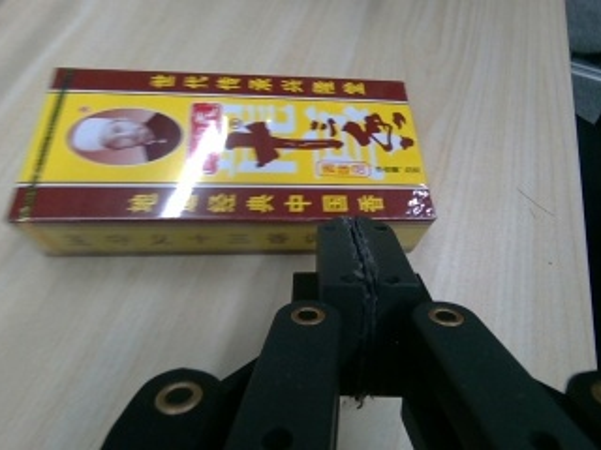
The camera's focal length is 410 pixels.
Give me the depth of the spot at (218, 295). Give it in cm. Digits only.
13.0
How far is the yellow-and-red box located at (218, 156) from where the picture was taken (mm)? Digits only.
125
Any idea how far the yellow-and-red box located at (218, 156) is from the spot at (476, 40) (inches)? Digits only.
6.1
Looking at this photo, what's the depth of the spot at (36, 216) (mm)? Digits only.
112
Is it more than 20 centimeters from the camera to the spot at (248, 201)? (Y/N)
N
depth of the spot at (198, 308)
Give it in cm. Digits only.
12.8
